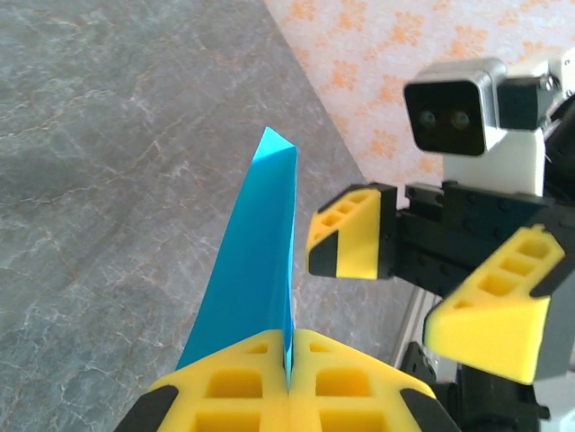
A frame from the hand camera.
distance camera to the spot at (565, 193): 211 millimetres
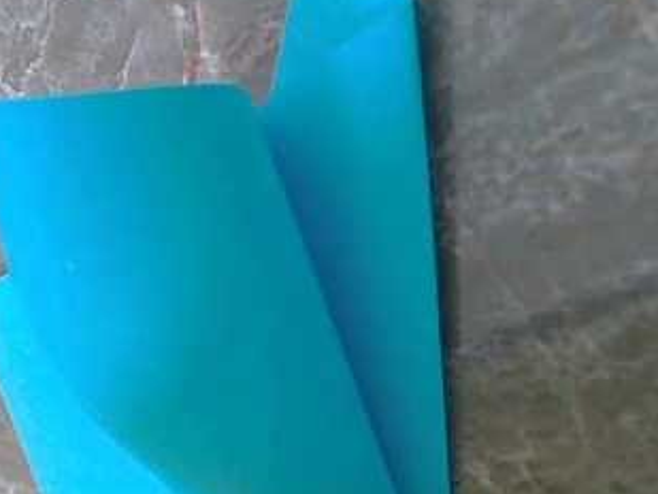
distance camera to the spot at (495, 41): 62 millimetres
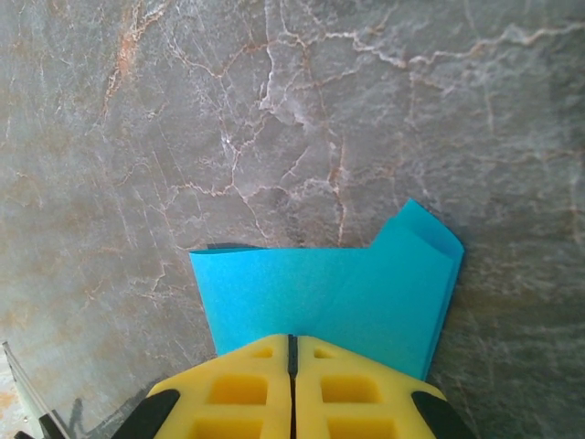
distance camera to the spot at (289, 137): 78 millimetres
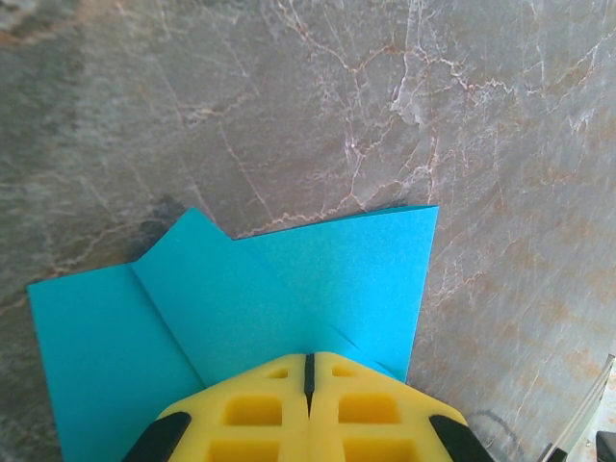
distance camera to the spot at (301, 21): 68 millimetres
